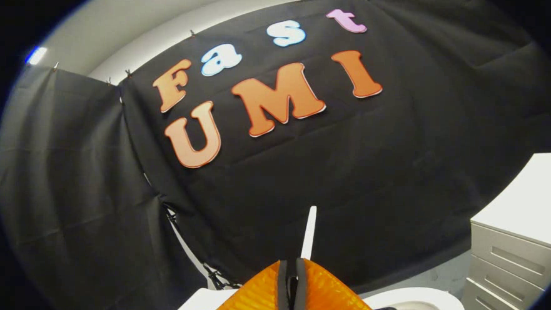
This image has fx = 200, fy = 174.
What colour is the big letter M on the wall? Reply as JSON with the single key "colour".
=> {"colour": "orange"}
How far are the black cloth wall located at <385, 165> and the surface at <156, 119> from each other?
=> 133.3 cm
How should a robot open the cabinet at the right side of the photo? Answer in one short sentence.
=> Grip the front edge of one drawer and pull it straight out gently.
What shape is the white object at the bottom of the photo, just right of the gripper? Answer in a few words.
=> Rounded, like a plate
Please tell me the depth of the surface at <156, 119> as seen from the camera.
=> 111.7 cm
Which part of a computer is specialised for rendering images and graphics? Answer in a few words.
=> The graphics card (GPU)
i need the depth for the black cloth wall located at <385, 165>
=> 87.9 cm
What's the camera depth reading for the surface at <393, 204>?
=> 87.0 cm
